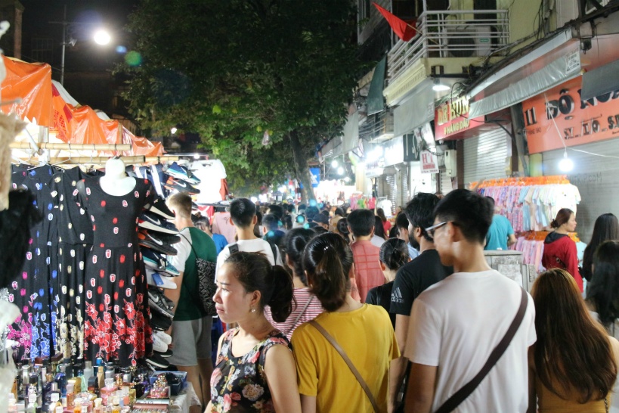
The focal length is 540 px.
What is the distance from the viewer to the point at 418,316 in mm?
2451

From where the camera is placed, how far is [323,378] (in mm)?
2627

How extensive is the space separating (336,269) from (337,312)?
229 mm

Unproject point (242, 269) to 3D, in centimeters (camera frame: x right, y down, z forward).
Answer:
(-35, 33, 284)

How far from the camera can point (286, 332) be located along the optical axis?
3709 mm

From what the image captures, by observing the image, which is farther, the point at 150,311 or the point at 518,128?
the point at 518,128

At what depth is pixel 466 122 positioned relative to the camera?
1147cm

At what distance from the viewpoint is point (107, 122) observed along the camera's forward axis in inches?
308

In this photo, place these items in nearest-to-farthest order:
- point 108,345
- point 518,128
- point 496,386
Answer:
point 496,386
point 108,345
point 518,128

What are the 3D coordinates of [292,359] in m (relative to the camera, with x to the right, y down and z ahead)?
(-0.08, 0.73, 2.59)

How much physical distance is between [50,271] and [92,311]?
17.8 inches

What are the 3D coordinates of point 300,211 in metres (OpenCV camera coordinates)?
(-0.23, 0.12, 13.72)

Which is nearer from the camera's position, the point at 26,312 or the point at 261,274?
the point at 261,274

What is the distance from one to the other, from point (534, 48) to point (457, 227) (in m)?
6.27

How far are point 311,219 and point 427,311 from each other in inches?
345

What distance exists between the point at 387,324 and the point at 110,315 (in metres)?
2.17

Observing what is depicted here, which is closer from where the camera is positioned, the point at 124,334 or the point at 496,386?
the point at 496,386

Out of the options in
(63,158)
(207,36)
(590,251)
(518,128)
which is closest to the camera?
(63,158)

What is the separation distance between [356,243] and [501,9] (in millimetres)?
8327

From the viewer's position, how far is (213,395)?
2.78 metres

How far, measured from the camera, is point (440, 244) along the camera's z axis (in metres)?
2.66

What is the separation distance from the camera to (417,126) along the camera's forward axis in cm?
1183

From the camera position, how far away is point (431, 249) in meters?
3.81
